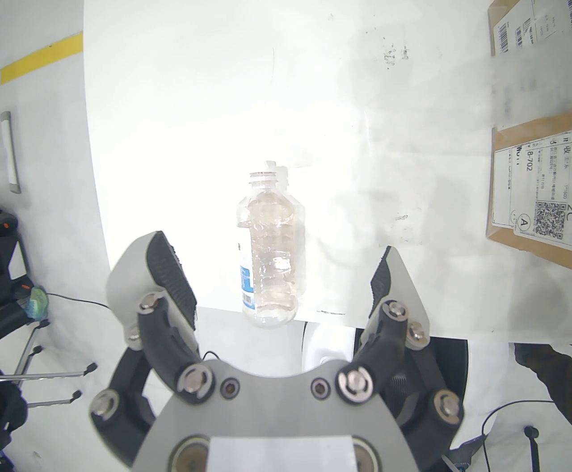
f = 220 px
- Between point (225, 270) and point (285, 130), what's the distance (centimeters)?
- It comes to 19.6 cm.
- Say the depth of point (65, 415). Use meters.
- Somewhere near 1.634 m.
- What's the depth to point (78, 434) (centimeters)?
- The camera is 166.1 cm from point (78, 434).
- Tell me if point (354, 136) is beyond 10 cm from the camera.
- yes
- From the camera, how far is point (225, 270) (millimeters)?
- The camera is 300 mm from point (225, 270).
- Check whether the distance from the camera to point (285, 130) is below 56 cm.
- yes
